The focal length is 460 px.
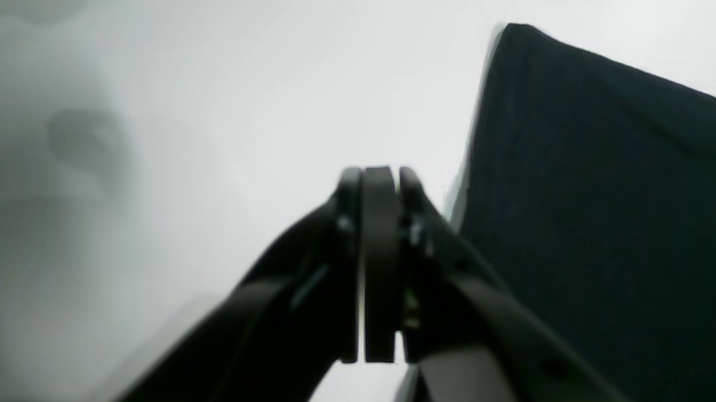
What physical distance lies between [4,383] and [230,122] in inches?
7.13

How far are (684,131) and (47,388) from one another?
38.7 cm

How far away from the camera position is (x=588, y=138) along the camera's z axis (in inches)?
10.68

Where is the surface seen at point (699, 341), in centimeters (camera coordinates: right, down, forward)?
(18.7, 7.6, 24.1)

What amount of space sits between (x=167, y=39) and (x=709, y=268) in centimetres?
35.2

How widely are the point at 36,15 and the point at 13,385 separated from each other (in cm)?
22.2

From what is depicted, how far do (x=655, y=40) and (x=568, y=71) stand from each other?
65mm

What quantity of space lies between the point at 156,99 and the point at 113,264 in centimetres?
10.1

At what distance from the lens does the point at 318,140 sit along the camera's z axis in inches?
10.81

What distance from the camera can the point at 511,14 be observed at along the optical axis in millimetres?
296

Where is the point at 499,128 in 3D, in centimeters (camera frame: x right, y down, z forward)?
(8.6, -4.4, 27.4)

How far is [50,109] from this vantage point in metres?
0.279

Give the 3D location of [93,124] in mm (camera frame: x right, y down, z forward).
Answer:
(-157, -45, 277)

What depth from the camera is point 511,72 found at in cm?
28.4

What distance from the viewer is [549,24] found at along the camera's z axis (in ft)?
0.963

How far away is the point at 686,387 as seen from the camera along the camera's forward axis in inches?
9.29

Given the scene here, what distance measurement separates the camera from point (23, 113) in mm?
279

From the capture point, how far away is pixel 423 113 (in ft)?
0.916
